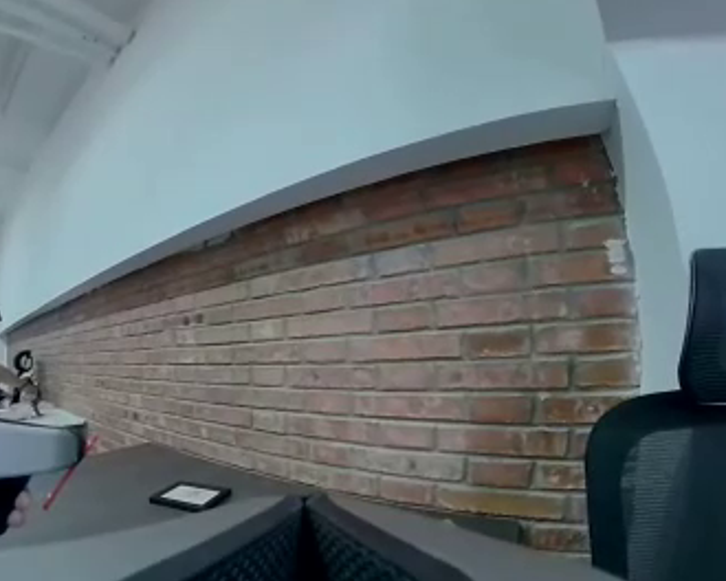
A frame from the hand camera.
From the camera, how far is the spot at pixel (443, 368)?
60.8 cm
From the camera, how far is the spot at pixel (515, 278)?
57.6 cm
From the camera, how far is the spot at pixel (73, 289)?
126.4 cm
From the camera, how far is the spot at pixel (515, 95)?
48.1 cm
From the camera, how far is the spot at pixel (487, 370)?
57.4 cm
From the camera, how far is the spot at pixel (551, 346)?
53.5 cm
